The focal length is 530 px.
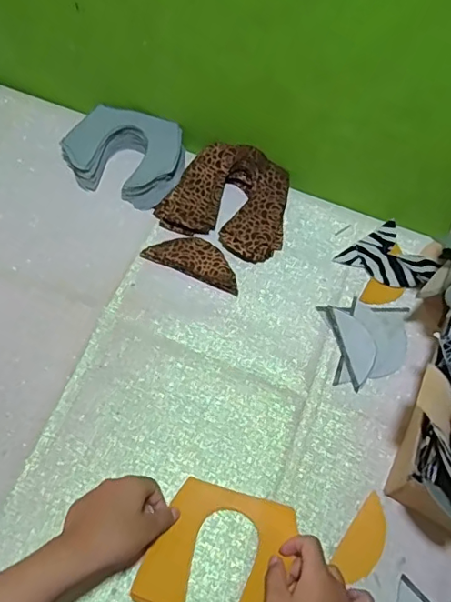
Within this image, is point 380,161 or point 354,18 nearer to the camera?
point 354,18

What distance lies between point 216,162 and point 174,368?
0.285m

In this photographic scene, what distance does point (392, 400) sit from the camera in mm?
610

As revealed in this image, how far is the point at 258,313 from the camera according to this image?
653 mm

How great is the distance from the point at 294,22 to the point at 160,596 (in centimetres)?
58.0

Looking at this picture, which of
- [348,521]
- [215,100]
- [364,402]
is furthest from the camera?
[215,100]

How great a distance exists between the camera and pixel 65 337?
0.625m

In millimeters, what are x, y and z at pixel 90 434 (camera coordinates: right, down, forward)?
(-148, 146, 576)

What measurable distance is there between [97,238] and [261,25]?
0.319m

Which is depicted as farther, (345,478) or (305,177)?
(305,177)

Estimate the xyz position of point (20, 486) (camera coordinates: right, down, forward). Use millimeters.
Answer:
(-214, 193, 547)

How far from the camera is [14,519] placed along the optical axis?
0.531 m

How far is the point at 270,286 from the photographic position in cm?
67.1

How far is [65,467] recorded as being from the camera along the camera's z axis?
559 millimetres

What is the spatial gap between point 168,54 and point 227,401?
414 mm

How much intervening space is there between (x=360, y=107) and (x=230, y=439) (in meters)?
0.393

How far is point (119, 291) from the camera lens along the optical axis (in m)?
0.656

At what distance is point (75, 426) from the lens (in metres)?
0.578

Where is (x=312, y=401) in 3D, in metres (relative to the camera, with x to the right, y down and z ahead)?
(0.100, 0.115, 0.608)

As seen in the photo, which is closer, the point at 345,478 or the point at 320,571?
the point at 320,571

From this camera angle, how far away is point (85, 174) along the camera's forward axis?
0.709 metres

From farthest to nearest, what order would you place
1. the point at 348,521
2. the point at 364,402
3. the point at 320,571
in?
the point at 364,402
the point at 348,521
the point at 320,571

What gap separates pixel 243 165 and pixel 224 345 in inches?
9.47
